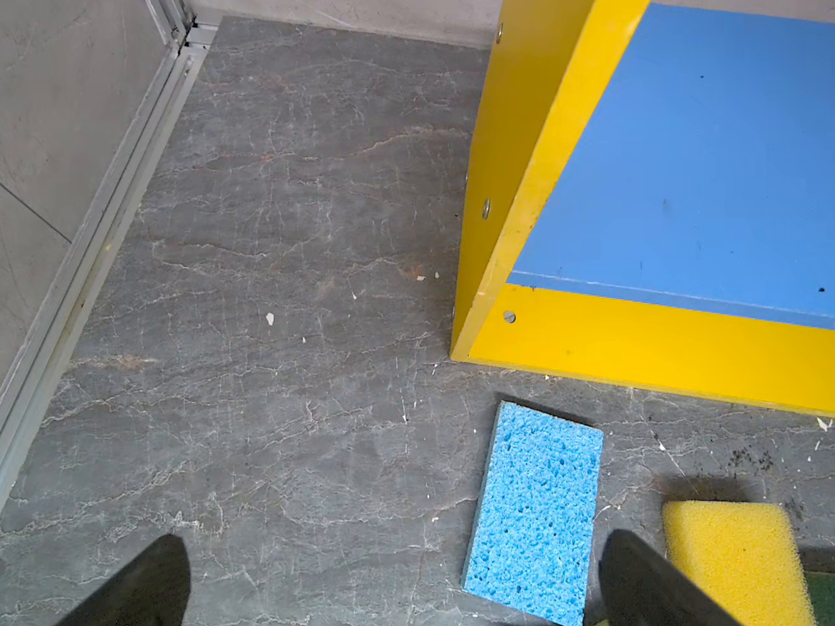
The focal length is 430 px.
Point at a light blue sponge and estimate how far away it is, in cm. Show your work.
Location: (531, 546)
Edges: (480, 503), (593, 526)
Size in the image = sqrt((593 - 480)^2 + (526 - 503)^2) = 115 px
Actual size: about 7.6 cm
Depth = focal length * actual size / size in the image = 430 * 7.6 / 115 = 28.4 cm
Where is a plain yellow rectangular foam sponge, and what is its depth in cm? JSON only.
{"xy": [731, 546], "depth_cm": 27.5}
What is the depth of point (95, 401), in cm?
33.2
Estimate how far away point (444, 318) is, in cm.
35.7
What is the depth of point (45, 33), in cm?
37.6
